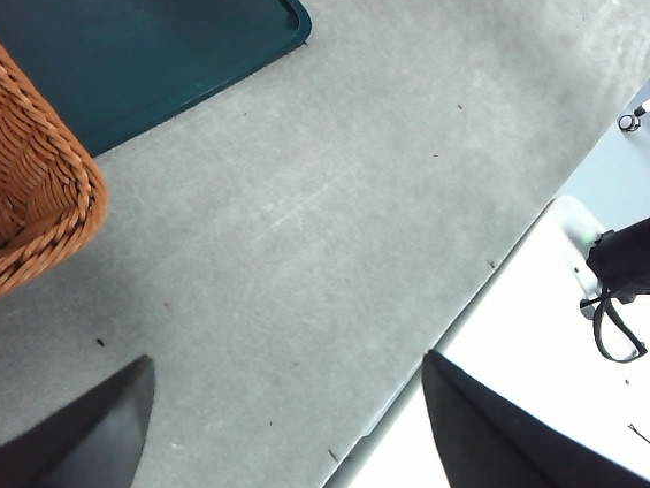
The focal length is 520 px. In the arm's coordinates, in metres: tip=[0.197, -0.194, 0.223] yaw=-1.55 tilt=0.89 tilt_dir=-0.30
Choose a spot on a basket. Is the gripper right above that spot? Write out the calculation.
Basket: pixel (6, 196)
Going straight down, the gripper lands at: (163, 450)
Gap right in the picture ≈ -0.103 m
Gap up in the picture ≈ 0.127 m
Picture right, in the arm's axes = (cos(yaw), sin(yaw)) = (cos(-1.55), sin(-1.55)) = (0.021, -1.000)
Picture up, in the arm's axes = (-sin(yaw), cos(yaw)) = (1.000, 0.021)
Move = gap right * picture right + gap up * picture up = -0.103 * (0.021, -1.000) + 0.127 * (1.000, 0.021) = (0.125, 0.106) m
New position = tip + move = (0.197, -0.194) + (0.125, 0.106) = (0.322, -0.088) m
Length of the move = sqrt(0.125^2 + 0.106^2) = 0.164 m
Lined up (within 0.02 m)? 0.164 >= 0.02, so no
